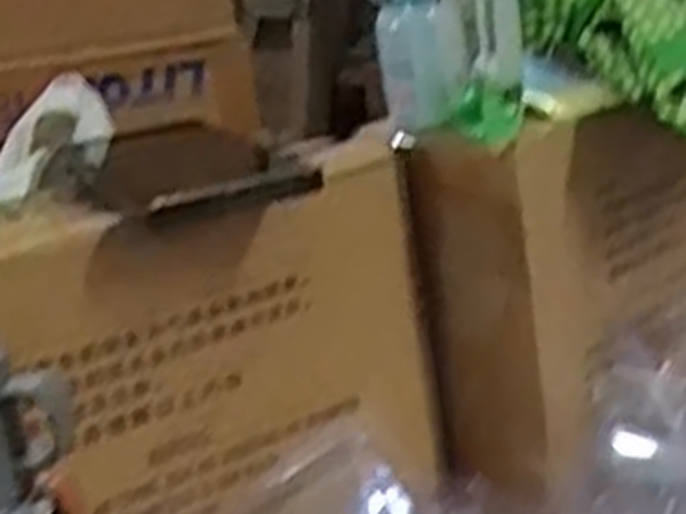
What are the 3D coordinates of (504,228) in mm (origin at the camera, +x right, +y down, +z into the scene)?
(77, -13, 643)

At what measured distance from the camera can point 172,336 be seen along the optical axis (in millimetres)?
602

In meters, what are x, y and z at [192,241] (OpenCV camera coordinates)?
(-0.064, -0.007, 0.589)

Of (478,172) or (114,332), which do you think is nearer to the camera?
(114,332)

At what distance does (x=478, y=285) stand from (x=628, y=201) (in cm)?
10.7

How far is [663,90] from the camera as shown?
2.061 feet

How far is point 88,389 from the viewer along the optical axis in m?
0.583

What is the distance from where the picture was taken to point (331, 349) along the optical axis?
658mm

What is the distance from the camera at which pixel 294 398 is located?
651mm

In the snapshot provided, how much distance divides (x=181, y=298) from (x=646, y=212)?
273 mm

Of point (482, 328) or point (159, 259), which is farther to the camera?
point (482, 328)

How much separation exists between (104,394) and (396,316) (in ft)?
0.516

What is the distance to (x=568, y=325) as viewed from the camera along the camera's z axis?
676mm

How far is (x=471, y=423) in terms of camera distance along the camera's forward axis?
689 millimetres

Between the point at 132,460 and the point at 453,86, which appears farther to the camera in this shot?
the point at 453,86

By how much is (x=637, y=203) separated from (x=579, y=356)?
96mm

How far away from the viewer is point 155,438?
606mm

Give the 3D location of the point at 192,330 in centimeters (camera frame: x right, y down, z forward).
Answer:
(-6.6, 3.2, 60.8)

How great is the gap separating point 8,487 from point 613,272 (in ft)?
1.207

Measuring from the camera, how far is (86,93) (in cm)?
74.0

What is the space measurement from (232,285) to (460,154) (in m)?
0.131
